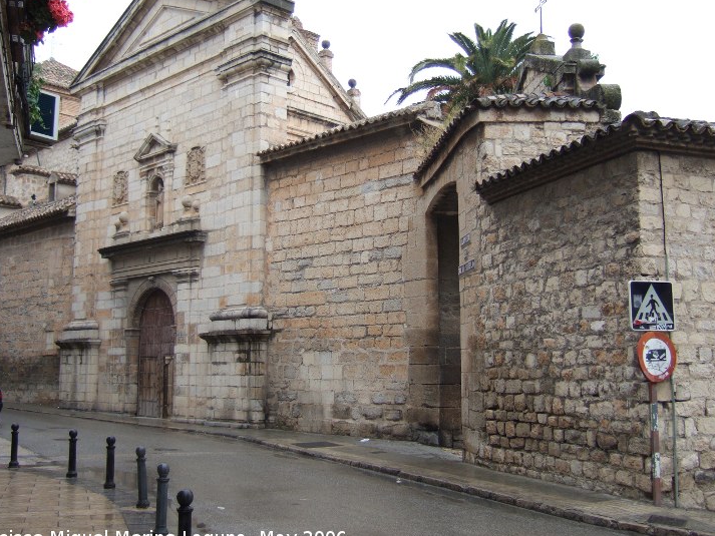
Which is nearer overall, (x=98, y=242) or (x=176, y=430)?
(x=176, y=430)

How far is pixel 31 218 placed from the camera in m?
26.7

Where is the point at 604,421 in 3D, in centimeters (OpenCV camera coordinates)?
(278, 173, 917)

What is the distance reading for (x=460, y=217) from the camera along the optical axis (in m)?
12.9

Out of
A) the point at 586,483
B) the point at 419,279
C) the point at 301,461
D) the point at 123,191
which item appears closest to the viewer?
the point at 586,483

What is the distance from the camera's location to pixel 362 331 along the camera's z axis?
1623 centimetres

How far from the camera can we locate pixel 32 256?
27.6 meters

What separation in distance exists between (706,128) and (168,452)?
9.60m

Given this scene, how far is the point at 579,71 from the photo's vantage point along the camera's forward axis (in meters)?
12.2

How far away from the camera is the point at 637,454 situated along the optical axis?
8654 mm

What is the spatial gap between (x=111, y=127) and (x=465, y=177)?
14.8 metres

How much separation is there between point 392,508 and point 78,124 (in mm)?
19974

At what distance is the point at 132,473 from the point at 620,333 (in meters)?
6.78

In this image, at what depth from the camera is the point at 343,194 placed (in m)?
17.0

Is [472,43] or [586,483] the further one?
[472,43]

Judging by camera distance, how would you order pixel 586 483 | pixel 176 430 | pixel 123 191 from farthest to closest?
pixel 123 191, pixel 176 430, pixel 586 483

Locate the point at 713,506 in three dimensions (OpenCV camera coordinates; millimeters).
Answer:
(3727, 2498, 8546)

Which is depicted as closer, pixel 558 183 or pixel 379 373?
pixel 558 183

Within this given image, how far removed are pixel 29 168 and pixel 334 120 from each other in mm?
19694

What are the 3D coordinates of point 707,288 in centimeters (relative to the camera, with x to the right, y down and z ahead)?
(391, 22, 908)

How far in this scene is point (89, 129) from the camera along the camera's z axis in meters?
24.5

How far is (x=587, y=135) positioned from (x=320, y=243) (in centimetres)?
884

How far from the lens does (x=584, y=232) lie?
9691mm
